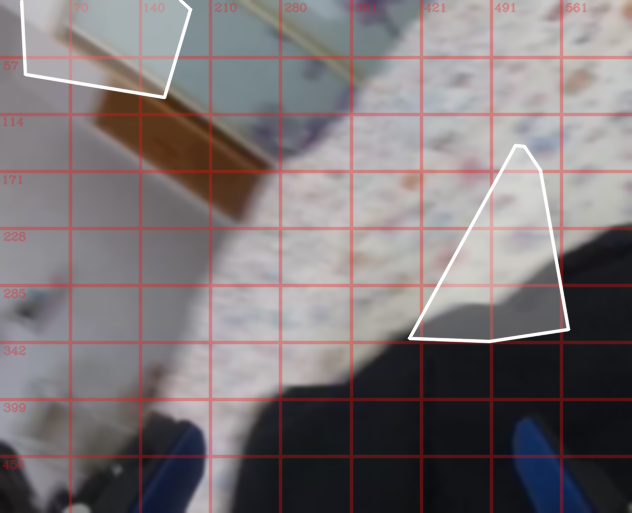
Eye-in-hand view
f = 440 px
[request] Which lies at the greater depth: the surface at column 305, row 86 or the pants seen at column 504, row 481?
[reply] The surface at column 305, row 86
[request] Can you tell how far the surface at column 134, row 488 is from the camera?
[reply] 0.07 m
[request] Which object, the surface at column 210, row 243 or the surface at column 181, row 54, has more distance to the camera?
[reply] The surface at column 210, row 243
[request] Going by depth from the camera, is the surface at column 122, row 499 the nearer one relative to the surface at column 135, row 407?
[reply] Yes
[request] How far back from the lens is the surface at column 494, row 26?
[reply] 0.60 m
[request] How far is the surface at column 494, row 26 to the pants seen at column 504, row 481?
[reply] 0.69 m
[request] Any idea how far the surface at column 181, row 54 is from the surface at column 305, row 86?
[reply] 0.74 m
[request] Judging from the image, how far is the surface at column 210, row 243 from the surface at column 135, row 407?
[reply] 1.56 m
